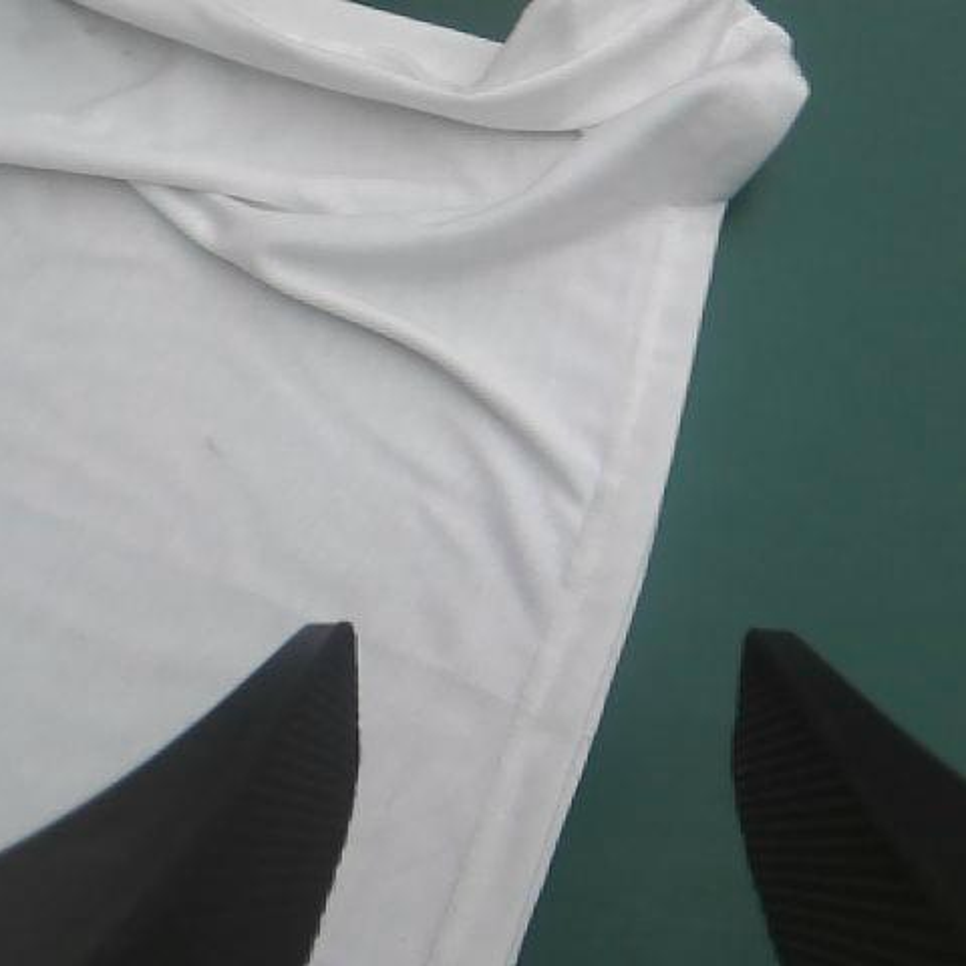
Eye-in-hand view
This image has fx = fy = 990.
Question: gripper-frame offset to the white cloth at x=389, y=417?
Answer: The gripper should go 51 mm left, 37 mm down and 206 mm forward.

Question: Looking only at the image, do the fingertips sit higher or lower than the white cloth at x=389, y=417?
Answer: The fingertips are lower in the image.

